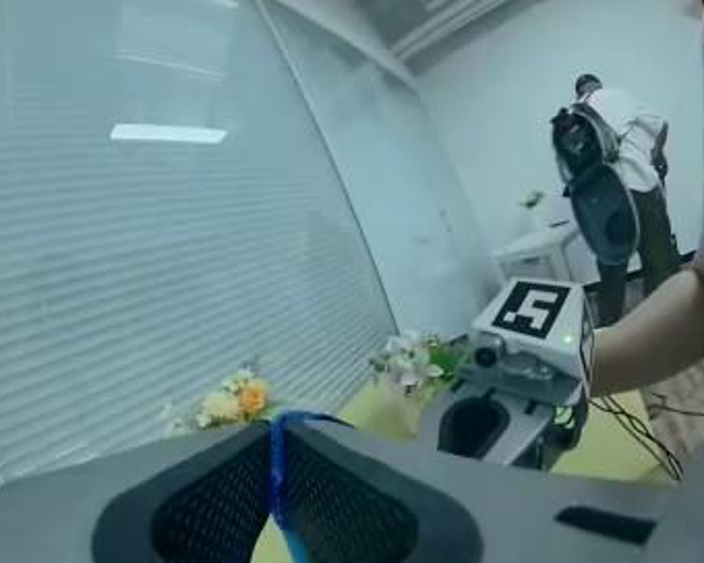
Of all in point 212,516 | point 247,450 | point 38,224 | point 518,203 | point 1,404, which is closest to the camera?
point 212,516

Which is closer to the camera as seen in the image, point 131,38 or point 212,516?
point 212,516

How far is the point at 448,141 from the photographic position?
109.19 inches

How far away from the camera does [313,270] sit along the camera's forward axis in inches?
31.56

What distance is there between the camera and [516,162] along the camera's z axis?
2529 mm

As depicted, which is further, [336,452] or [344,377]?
[344,377]

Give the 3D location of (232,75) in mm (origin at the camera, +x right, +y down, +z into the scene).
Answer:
(-307, -586, 730)

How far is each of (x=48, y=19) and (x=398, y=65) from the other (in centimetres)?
282.9

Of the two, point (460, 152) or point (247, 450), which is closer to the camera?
point (247, 450)

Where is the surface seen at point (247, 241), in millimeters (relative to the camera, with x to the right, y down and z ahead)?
(-221, -87, 640)

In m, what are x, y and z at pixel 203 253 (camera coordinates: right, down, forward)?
(-0.276, -0.052, 0.542)

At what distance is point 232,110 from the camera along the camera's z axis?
696mm

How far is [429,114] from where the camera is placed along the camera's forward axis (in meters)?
2.792

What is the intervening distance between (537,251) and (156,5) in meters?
2.420

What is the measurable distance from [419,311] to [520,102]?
7.570 feet

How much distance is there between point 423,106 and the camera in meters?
2.700

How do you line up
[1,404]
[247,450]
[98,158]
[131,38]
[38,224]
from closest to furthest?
1. [247,450]
2. [1,404]
3. [38,224]
4. [98,158]
5. [131,38]

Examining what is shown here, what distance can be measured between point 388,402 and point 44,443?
0.652m

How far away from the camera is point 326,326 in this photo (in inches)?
31.12

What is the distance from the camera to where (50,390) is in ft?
0.927

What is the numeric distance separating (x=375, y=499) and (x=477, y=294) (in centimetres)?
222.3

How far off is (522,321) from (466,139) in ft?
9.539

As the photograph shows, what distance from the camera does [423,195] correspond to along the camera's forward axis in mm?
1754
